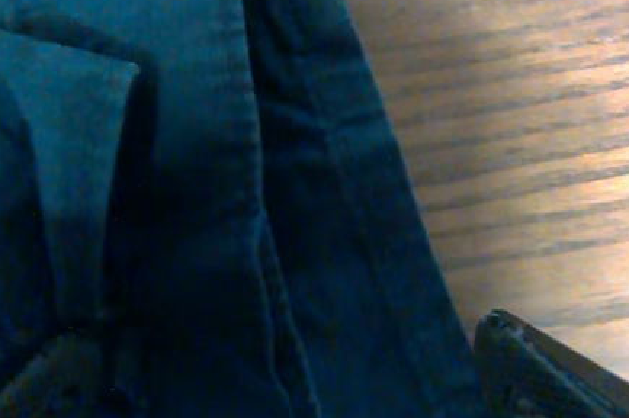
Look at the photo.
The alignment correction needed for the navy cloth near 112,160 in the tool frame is 3.5 cm left and 3.2 cm up.
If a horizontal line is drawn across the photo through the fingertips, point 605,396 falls below it.
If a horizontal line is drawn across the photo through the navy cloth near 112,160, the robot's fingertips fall below it.
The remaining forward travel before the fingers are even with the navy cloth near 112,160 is 1.5 cm.
